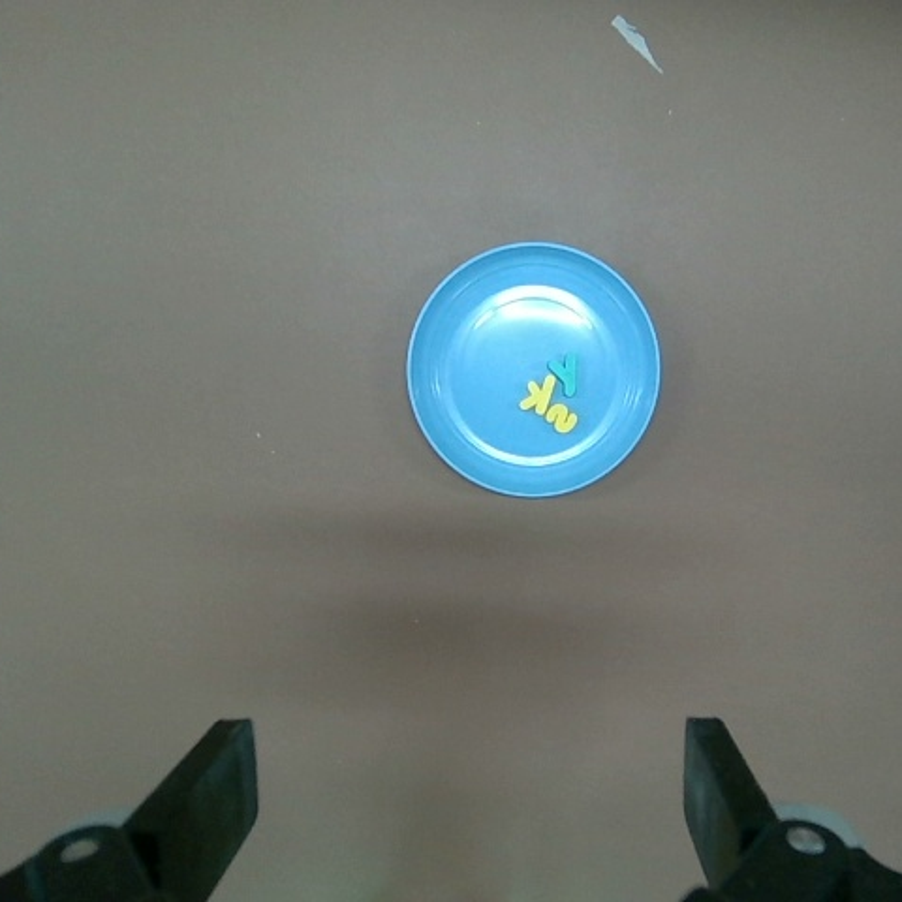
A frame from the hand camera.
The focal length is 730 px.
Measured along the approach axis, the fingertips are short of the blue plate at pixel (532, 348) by forty-three centimetres.
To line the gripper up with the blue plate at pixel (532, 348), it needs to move two centimetres to the right.
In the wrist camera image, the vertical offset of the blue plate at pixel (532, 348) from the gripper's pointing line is eleven centimetres up.
